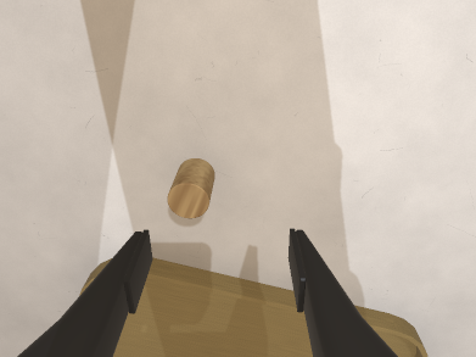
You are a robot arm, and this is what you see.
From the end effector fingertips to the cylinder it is 4.4cm.
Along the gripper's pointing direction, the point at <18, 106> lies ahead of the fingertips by 7.2cm.
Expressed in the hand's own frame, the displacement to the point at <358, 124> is 7.4cm to the right, 2.8cm up and 6.5cm forward.
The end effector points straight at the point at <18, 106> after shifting 11.6cm to the left and 3.6cm up.
